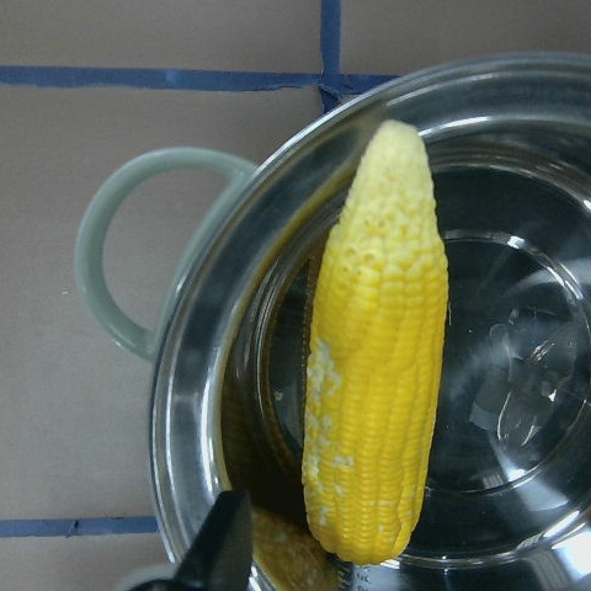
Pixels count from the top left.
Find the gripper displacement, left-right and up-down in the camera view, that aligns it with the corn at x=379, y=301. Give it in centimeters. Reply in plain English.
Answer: That's 1.1 centimeters left and 5.5 centimeters up.
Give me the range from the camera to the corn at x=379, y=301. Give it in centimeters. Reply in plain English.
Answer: That's 17.4 centimeters.
